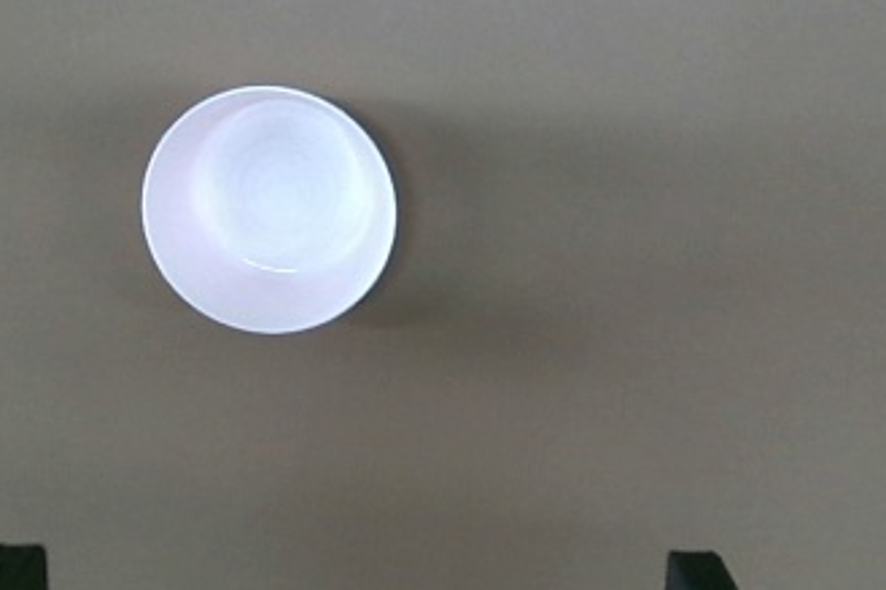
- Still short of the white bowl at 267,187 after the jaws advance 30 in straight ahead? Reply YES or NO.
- NO
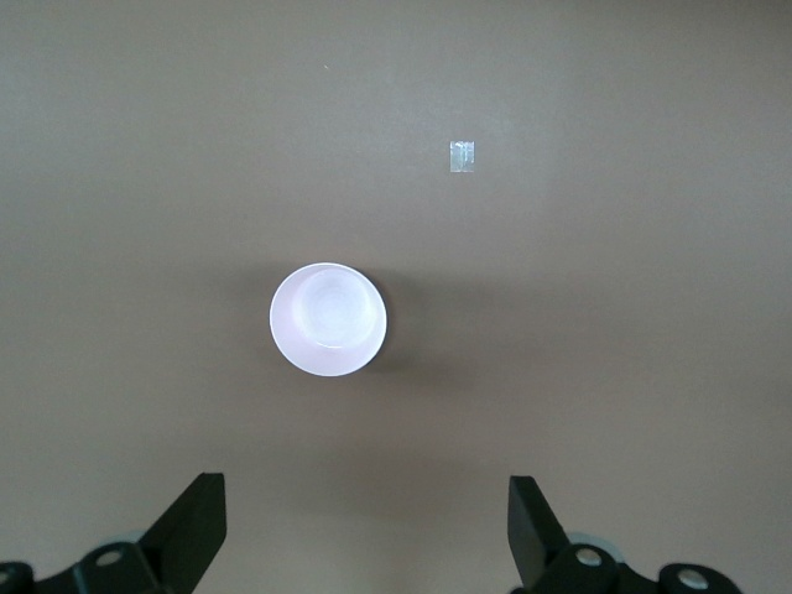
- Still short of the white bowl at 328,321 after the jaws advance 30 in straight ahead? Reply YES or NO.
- NO
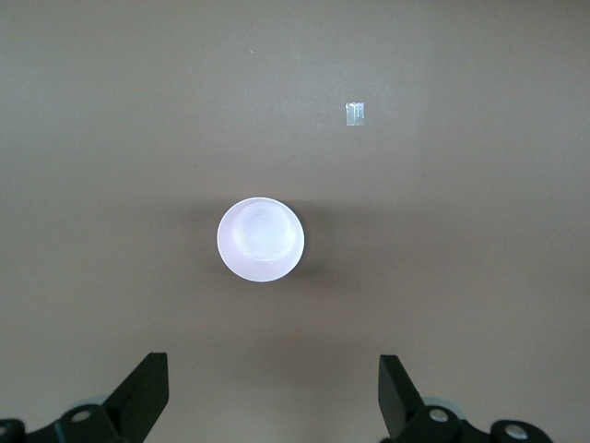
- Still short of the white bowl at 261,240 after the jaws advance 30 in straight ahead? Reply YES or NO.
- NO
